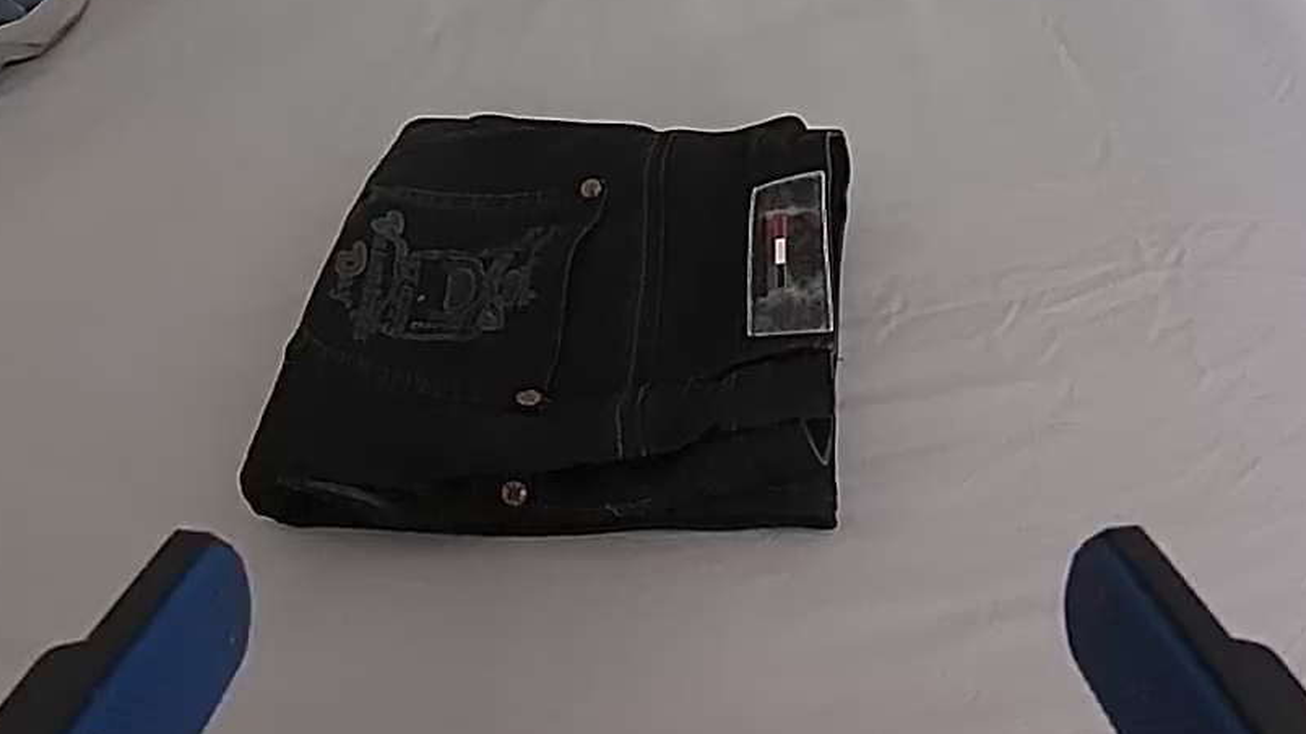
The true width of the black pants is 255 mm.
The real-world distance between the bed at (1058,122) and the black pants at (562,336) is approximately 308 mm.
